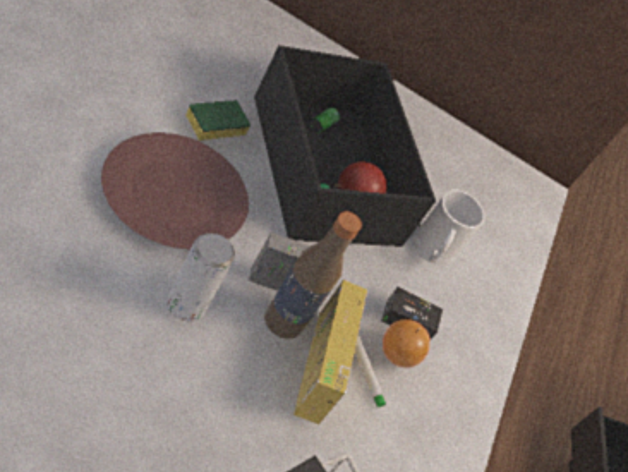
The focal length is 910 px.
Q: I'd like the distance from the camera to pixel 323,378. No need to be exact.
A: 115 cm
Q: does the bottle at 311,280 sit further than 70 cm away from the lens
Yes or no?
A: Yes
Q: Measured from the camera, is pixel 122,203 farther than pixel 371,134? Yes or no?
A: No
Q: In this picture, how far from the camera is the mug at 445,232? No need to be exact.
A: 142 cm
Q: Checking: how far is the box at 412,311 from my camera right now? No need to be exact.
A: 134 cm
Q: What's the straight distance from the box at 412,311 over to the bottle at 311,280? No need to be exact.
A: 23 cm
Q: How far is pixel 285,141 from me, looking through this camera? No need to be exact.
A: 142 cm
